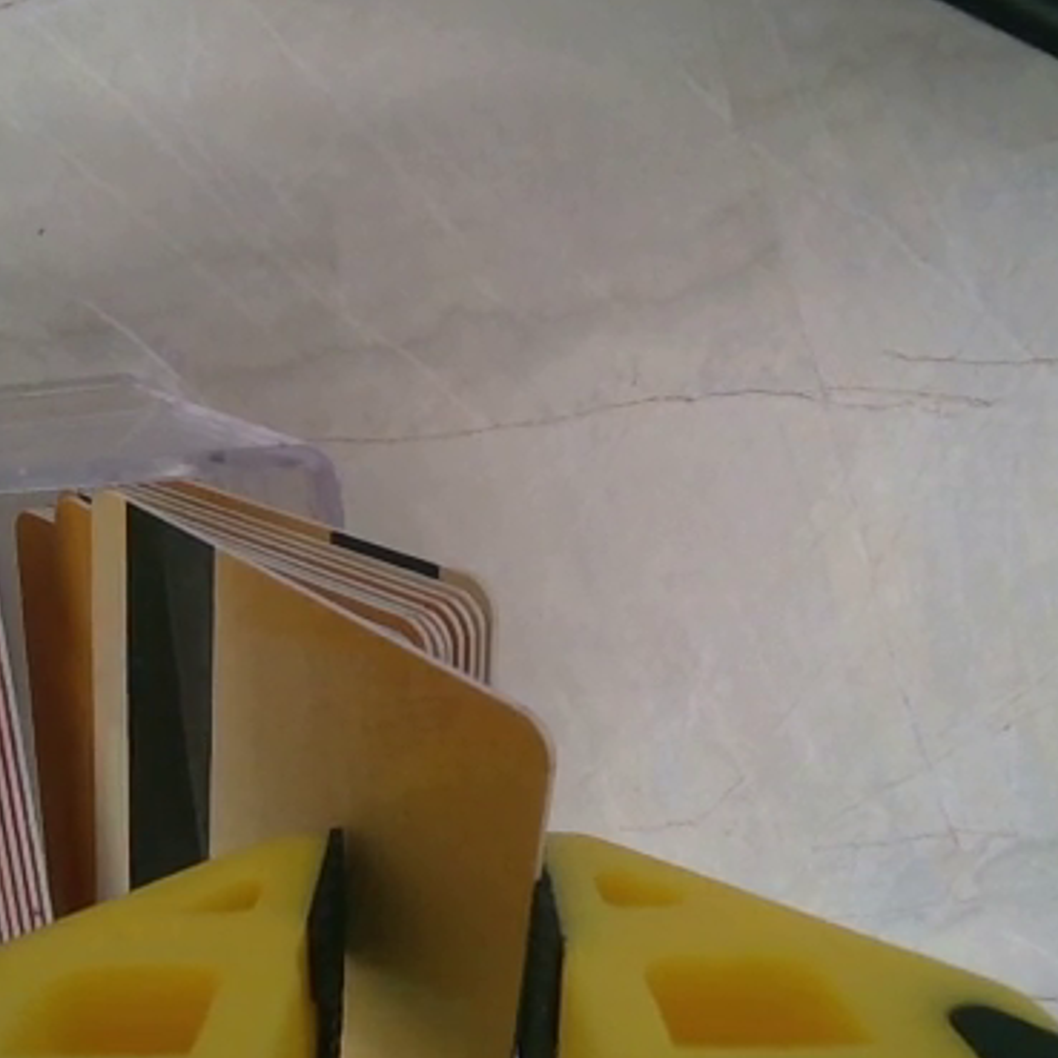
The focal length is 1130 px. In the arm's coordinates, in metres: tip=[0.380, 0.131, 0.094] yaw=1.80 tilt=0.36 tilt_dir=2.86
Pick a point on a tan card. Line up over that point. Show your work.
Tan card: at (382, 766)
Spot straight below the gripper: (428, 893)
Offset right in the picture ≈ -0.004 m
Offset up in the picture ≈ 0.013 m
Picture right, in the arm's axes = (cos(yaw), sin(yaw)) = (cos(1.80), sin(1.80)) = (-0.227, 0.974)
Picture up, in the arm's axes = (-sin(yaw), cos(yaw)) = (-0.974, -0.227)
Move = offset right · picture right + offset up · picture up = -0.004 · (-0.227, 0.974) + 0.013 · (-0.974, -0.227) = (-0.012, -0.007) m
Goal = tip + move = (0.380, 0.131) + (-0.012, -0.007) = (0.368, 0.124) m
Length of the move = √((-0.012)² + (-0.007)²) = 0.014 m
Lined up to begin with (within 0.02 m)? 0.014 < 0.02, so yes
